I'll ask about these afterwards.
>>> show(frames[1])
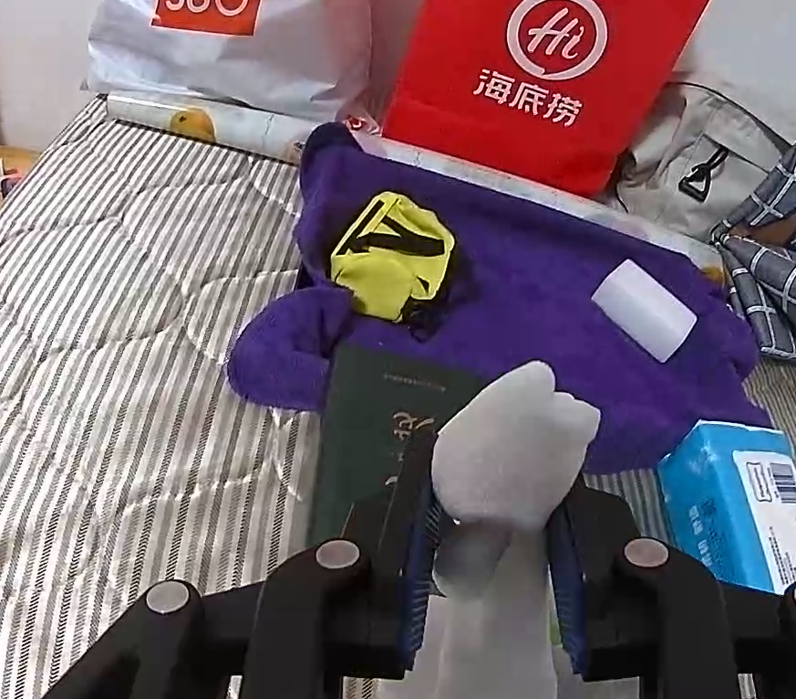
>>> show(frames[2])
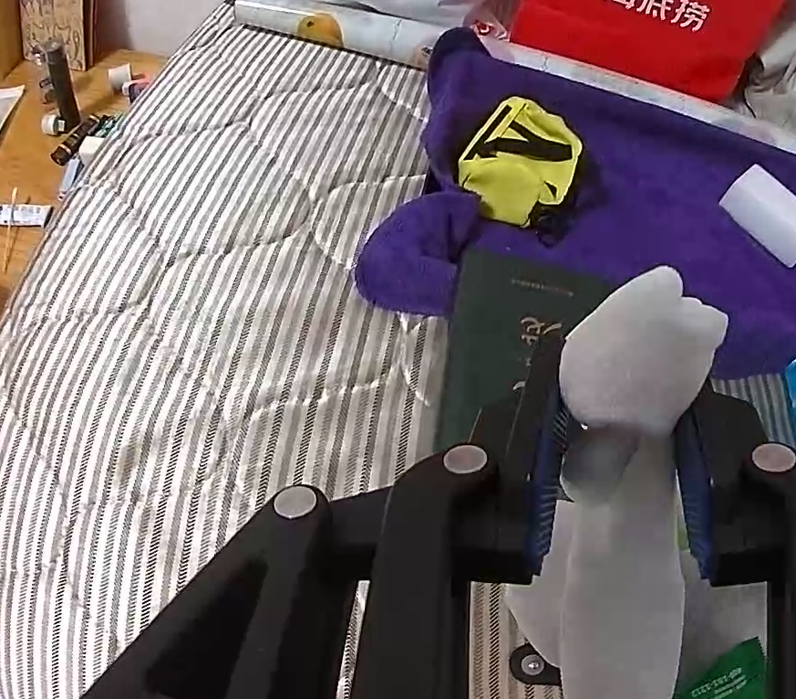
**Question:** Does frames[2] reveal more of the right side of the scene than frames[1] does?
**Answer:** no

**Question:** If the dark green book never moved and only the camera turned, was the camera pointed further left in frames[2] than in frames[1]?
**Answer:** yes

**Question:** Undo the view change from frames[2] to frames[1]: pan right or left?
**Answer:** left

